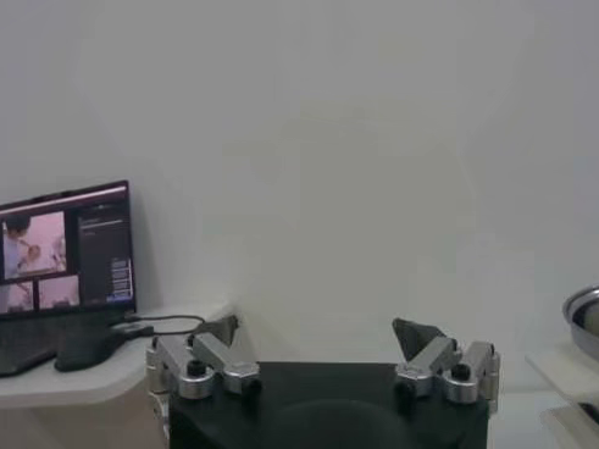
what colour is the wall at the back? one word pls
White
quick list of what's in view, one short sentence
A laptop and a dark mouse-like object with a cable on a white surface, a metal bowl or pan on the right, a plain wall and the gripper.
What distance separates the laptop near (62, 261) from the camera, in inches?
32.7
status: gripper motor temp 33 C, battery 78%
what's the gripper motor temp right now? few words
33 C
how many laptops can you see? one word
One
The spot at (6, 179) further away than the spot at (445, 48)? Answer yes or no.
Yes
